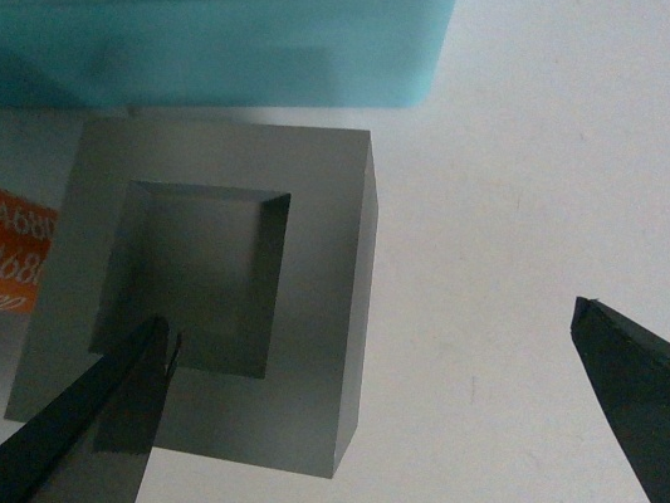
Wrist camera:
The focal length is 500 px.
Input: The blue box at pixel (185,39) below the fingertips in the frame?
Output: No.
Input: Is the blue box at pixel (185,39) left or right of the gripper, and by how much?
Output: Something like 52mm left.
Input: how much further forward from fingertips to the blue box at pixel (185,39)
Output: 107mm.
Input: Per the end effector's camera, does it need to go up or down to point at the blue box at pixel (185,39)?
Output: That's a move up.
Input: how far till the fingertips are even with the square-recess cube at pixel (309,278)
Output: That'd be 28mm.
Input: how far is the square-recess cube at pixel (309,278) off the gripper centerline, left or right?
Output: Best guess: 8mm left.
